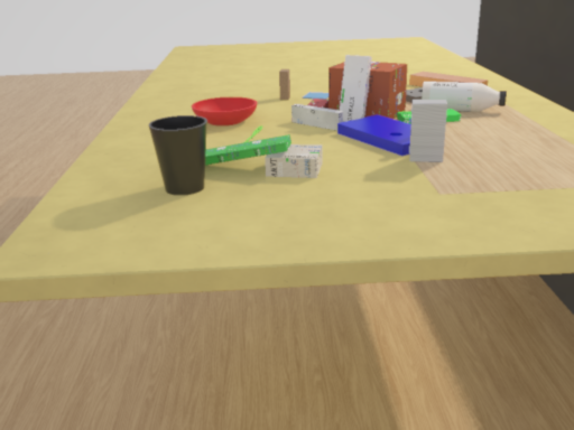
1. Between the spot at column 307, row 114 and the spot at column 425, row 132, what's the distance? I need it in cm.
30 cm.
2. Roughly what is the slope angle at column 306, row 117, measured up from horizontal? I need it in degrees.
90°.
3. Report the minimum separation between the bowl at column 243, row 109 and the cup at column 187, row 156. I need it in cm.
27 cm.
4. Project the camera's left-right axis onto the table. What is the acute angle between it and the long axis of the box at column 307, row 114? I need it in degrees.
40°.
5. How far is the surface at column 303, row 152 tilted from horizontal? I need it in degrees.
1°.
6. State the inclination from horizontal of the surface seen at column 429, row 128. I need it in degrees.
90°.
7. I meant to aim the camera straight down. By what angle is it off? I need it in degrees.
66°.
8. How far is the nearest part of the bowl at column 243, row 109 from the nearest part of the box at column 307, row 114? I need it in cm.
7 cm.
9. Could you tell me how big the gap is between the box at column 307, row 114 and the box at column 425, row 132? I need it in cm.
19 cm.
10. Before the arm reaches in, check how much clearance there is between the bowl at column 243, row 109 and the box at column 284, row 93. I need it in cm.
14 cm.
